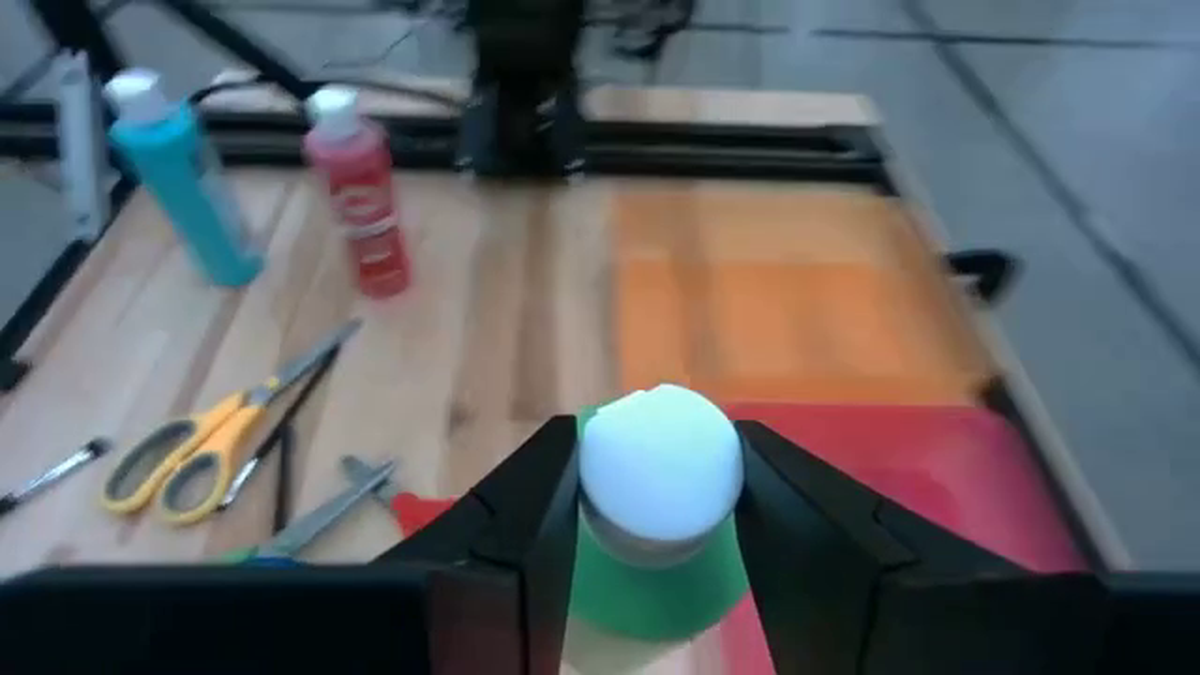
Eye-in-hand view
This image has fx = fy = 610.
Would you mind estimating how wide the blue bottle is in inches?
1.9 inches

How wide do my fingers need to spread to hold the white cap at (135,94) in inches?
1.1 inches

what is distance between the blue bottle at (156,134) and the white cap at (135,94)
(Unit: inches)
1.0 inches

